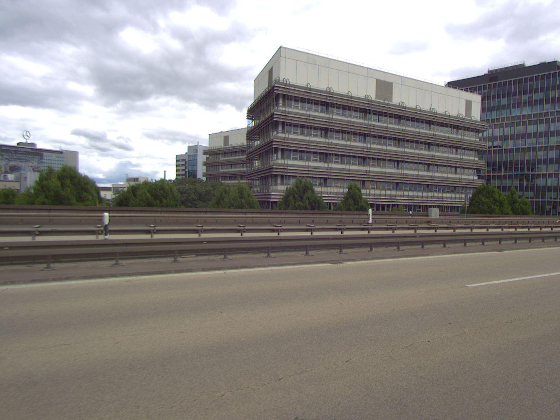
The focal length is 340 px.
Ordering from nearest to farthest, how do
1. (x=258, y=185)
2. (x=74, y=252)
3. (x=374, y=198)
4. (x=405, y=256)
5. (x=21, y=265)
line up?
(x=21, y=265) < (x=74, y=252) < (x=405, y=256) < (x=374, y=198) < (x=258, y=185)

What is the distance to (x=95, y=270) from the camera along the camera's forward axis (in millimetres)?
7616

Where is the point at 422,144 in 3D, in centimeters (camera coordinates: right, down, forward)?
(3074, -1360, 7220)

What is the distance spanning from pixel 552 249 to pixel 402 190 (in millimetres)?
57968

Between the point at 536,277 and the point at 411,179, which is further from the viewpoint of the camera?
the point at 411,179

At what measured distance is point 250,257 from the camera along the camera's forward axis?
9.63 meters

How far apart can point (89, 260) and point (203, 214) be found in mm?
15100

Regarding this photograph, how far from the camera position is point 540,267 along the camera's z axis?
9.08 metres

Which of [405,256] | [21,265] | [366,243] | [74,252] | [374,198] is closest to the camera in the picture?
[21,265]

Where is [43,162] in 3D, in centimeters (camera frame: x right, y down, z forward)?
(-1901, -371, 2931)

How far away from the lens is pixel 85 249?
7.96 meters

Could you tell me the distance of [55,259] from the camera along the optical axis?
8.67 m

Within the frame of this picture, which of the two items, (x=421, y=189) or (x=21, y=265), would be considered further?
(x=421, y=189)

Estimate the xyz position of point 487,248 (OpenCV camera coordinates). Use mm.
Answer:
(8507, 1514, 13561)

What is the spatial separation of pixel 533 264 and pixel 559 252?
14.5ft

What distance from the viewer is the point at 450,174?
74841 millimetres

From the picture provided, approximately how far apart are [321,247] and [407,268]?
352 centimetres

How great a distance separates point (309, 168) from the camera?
59.6 metres

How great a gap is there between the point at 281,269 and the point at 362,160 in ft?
197

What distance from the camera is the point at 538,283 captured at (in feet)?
23.0

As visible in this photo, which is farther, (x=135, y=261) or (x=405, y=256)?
(x=405, y=256)

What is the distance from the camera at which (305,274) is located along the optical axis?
7745mm

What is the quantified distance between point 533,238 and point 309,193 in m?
23.4
